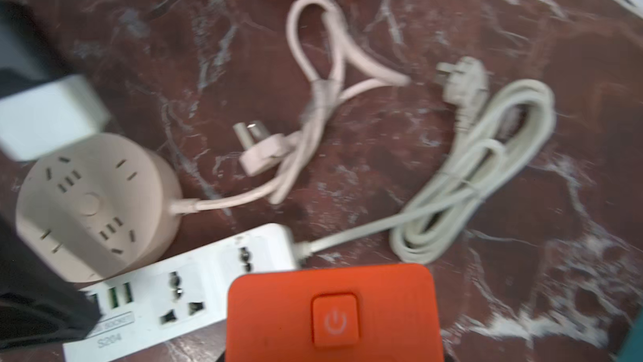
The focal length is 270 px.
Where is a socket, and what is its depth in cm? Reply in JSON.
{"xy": [332, 331], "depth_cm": 7.1}
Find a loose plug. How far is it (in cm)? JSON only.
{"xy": [262, 153], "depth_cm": 19.0}
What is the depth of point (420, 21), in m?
0.250
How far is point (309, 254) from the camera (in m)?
0.206
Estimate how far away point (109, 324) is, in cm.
17.9
